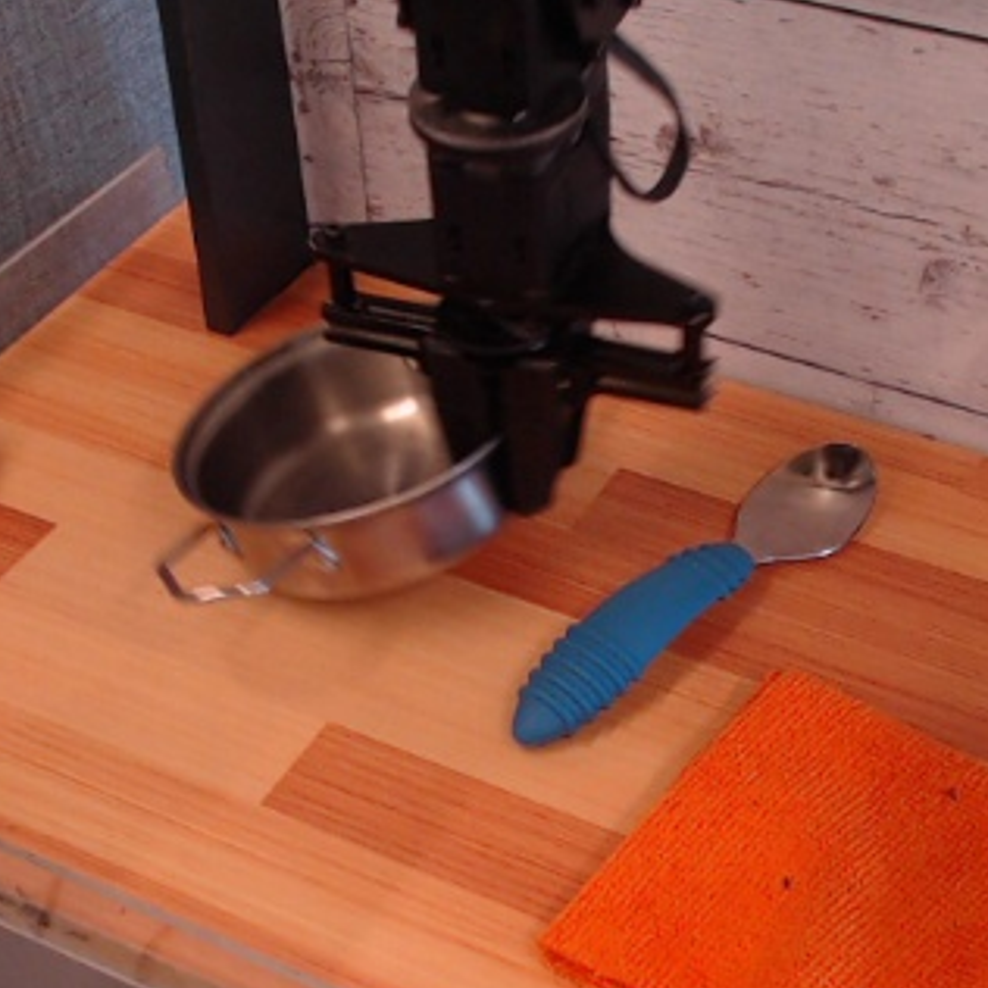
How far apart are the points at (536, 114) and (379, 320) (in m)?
0.084
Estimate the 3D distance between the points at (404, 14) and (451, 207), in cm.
4.3
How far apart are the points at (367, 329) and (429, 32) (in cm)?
9.3
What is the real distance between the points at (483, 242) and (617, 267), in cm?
3.5
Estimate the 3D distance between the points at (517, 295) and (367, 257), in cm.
4.1
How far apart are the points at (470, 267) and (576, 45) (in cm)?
6.1
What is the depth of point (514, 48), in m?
0.399
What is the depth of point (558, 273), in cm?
44.6
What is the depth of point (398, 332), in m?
0.475
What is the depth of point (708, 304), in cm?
44.4
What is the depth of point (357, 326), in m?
0.479
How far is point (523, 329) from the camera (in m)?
0.468
